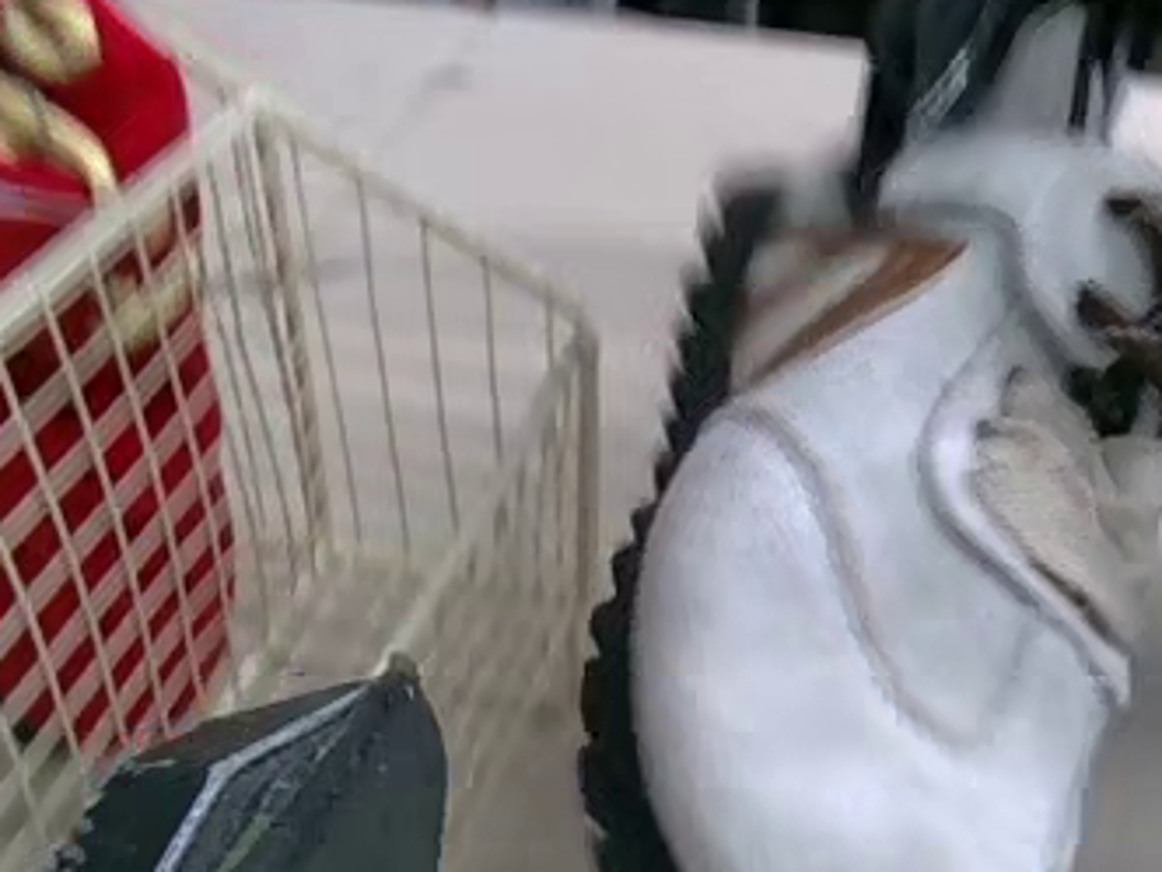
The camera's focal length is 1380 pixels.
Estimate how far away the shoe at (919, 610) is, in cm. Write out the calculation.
Real span ≈ 5.9 cm
Edge pixels: (638, 530), (1129, 671)
Span in the image = √((1129 - 638)² + (671 - 530)²) = 511 px
Distance = focal length · real span / span in the image = 1380 · 5.9 / 511 = 15.9 cm
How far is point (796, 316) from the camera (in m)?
0.18
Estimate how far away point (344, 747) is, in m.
0.08
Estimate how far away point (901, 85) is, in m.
0.21
